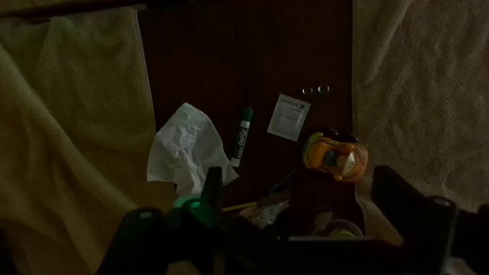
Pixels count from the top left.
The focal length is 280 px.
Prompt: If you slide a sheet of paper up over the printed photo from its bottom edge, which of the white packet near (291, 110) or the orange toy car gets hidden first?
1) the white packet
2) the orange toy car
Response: 2)

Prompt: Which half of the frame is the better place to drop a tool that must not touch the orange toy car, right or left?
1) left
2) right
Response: 1)

